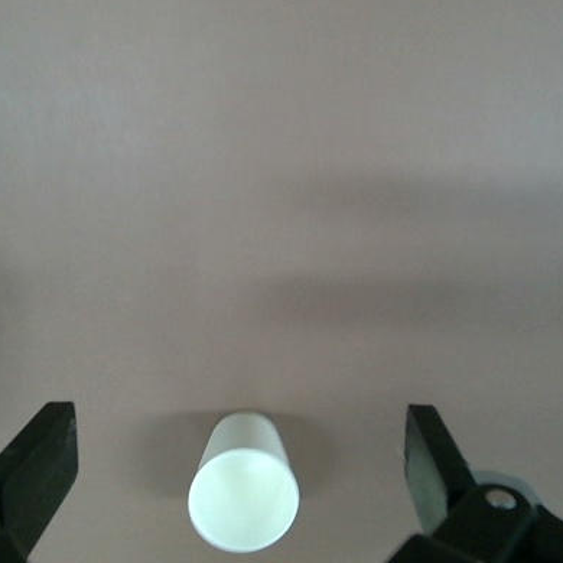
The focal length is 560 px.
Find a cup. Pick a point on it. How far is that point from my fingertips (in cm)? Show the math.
Where the fingertips would meet: pixel (240, 434), depth ≈ 16.4 cm
Cup: pixel (241, 503), depth ≈ 38.2 cm
Forward = object depth - fingertip depth = 38.2 - 16.4 = 21.8 cm
Right of the fingertips ≈ -1.3 cm
Down from the fingertips ≈ 13.0 cm
Distance = √(forward² + right² + down²) = √(21.8² + (-1.3)² + 13.0²) = 25.4 cm
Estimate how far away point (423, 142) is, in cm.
44.9
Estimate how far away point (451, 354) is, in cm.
47.2
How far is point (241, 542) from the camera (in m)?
0.385
